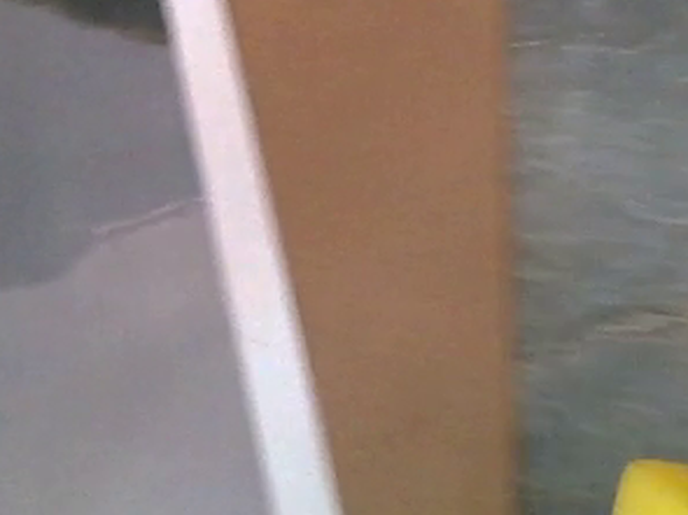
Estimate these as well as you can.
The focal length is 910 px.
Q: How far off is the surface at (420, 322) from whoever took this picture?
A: 17.4 cm
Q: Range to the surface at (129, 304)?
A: 18.8 cm
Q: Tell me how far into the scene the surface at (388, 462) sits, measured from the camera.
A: 17.4 cm
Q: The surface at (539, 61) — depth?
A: 17.2 cm
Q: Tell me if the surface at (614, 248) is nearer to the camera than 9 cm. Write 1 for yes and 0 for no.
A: 0
